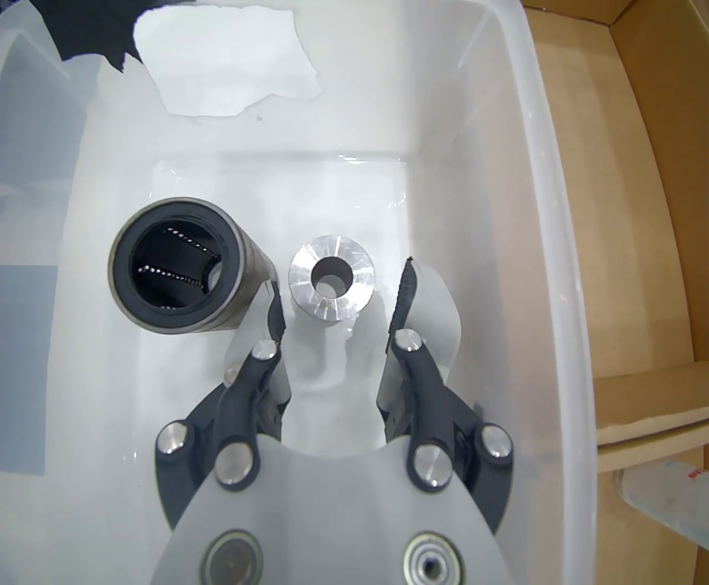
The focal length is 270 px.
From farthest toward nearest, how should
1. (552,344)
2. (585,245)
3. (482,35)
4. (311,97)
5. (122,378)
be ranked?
(585,245) > (122,378) > (311,97) > (482,35) > (552,344)

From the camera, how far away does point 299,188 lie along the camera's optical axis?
0.175 metres

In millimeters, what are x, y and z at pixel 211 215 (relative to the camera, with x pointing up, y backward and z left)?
(26, -100, 51)

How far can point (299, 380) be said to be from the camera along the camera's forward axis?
160 mm

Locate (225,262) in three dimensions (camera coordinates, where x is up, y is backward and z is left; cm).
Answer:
(0.8, -9.8, 4.5)

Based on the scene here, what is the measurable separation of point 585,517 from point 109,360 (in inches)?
8.95

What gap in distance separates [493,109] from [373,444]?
17.9cm

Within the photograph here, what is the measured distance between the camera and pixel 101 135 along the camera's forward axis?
0.443 ft

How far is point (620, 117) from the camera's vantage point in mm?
195

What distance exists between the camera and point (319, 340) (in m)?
0.164

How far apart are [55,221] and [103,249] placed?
2.8 cm

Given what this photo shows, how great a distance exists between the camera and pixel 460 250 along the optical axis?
0.411 ft

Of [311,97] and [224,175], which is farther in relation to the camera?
[224,175]

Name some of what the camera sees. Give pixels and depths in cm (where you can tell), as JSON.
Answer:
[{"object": "silver bushing", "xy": [332, 285]}, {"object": "dark bearing", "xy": [183, 266], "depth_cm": 12.3}, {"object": "clear bin", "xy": [548, 221]}]

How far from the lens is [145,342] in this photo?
0.156m

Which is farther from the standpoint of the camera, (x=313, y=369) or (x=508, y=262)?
(x=313, y=369)

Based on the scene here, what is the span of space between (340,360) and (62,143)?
0.586 feet

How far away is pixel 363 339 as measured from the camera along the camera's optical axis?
165mm
